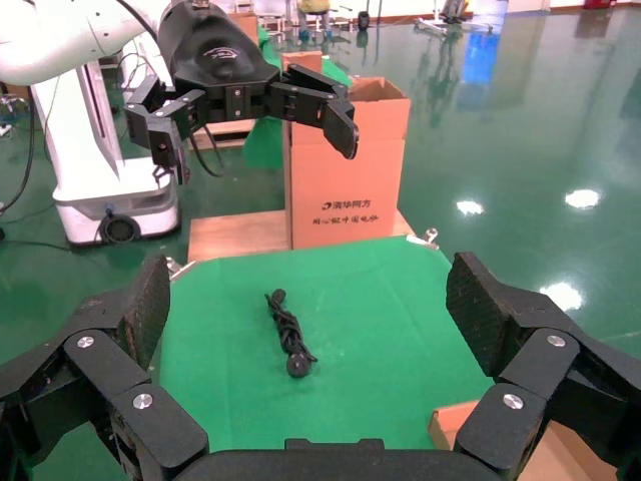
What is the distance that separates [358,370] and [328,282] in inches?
9.12

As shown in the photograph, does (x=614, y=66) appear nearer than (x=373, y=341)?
No

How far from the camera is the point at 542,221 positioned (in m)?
2.211

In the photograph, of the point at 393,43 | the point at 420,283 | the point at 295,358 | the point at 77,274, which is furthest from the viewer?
the point at 393,43

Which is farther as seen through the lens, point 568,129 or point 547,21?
point 547,21

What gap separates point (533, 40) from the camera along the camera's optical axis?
527.3cm

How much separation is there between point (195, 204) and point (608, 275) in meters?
2.139

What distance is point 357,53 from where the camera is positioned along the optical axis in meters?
4.914

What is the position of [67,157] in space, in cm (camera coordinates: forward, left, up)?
(198.2, 120.5, 39.5)

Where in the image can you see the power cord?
[288,337]

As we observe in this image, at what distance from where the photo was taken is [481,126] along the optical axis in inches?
127.69

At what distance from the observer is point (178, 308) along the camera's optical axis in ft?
2.695

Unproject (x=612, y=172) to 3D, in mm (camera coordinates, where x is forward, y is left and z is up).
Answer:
(2639, -1665, 387)

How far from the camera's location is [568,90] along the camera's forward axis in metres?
3.920

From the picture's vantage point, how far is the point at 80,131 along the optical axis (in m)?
1.948

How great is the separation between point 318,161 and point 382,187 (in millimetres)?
268

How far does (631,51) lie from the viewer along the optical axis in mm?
4934

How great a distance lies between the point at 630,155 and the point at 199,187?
270.1 cm
